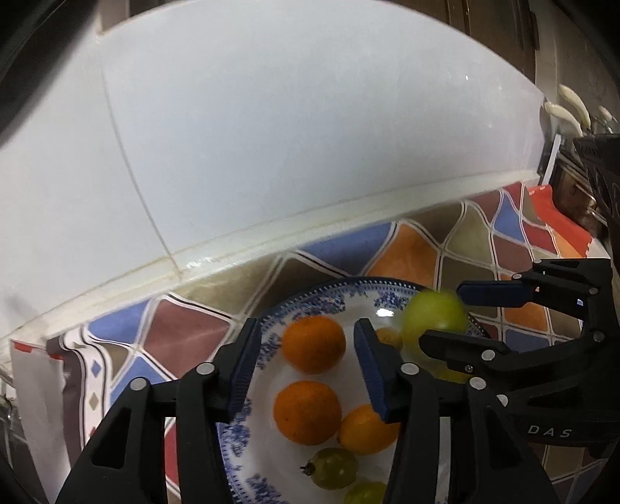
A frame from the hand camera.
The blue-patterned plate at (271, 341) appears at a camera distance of 17.0cm.
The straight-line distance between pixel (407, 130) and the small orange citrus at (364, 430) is 23.1cm.
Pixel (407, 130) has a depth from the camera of 17.7cm.
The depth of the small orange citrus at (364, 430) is 10.3cm.
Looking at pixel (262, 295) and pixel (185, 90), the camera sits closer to pixel (185, 90).
